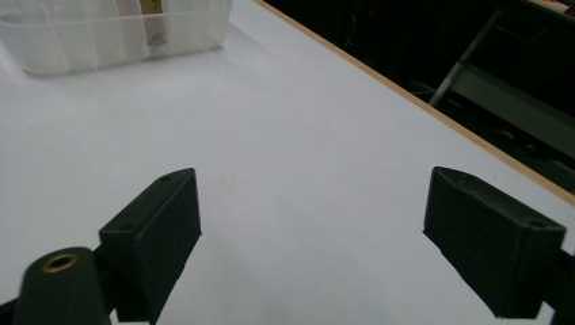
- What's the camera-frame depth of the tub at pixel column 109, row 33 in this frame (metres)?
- around 0.271m
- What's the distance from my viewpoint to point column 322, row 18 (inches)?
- around 62.3in
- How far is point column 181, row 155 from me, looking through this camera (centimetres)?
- around 24.5cm
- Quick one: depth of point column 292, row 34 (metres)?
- around 0.471m
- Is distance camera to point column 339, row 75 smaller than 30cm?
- no
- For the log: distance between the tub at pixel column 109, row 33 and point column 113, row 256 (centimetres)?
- around 28.2cm
